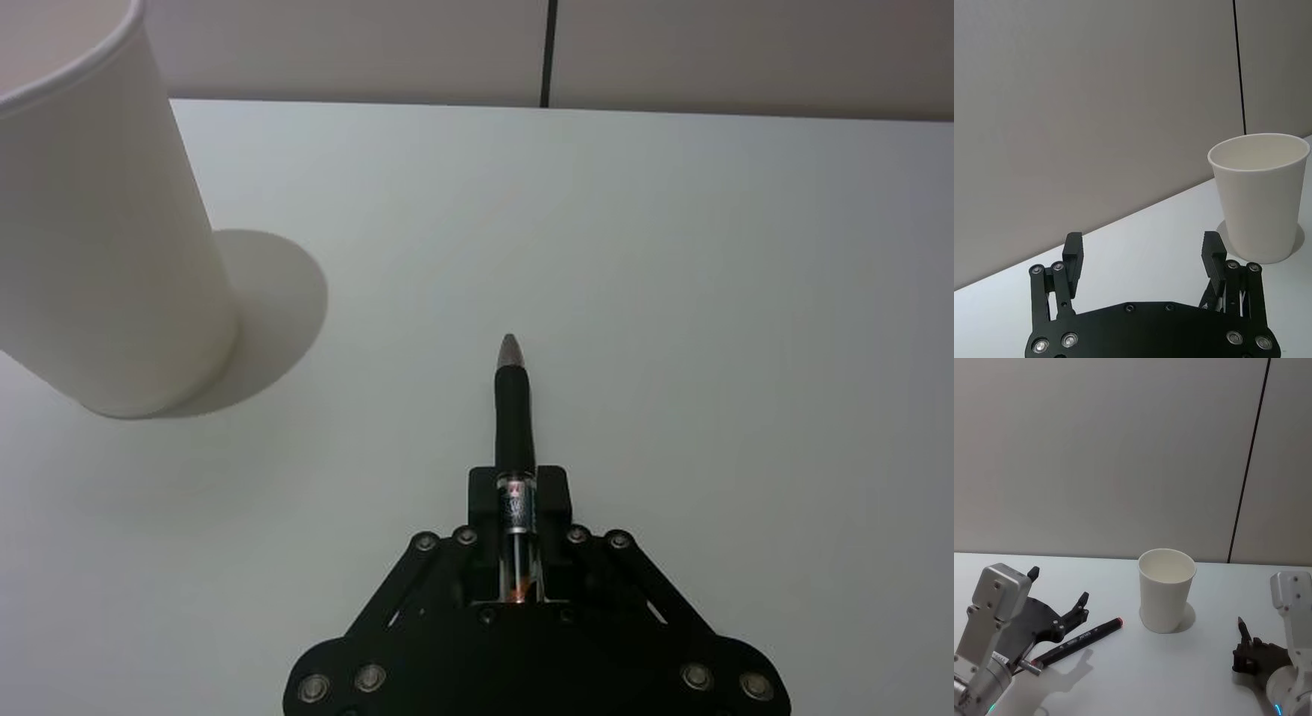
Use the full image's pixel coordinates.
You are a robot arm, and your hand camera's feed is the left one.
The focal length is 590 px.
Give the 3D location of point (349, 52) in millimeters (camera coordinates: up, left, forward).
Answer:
(158, 67, 300)

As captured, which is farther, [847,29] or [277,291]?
[847,29]

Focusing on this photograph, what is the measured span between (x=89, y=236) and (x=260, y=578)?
101 mm

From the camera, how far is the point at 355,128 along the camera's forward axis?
29.8 centimetres

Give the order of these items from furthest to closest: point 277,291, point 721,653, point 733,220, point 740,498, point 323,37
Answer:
point 323,37
point 733,220
point 277,291
point 740,498
point 721,653

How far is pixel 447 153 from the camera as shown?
0.935ft

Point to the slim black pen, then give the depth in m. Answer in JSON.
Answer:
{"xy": [514, 408], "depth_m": 0.186}

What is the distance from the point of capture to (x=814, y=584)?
0.167 metres

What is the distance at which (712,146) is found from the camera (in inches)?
11.38

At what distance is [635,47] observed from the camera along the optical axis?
290mm

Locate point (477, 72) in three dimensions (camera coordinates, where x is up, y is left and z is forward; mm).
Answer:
(150, 1, 305)

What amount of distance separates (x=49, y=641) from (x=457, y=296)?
0.164 m

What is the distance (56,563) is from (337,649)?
4.50 inches

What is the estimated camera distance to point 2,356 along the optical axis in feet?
0.698

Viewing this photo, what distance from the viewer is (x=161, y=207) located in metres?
0.153

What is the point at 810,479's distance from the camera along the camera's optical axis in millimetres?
186

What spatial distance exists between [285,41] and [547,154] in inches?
5.77

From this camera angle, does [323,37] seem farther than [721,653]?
Yes
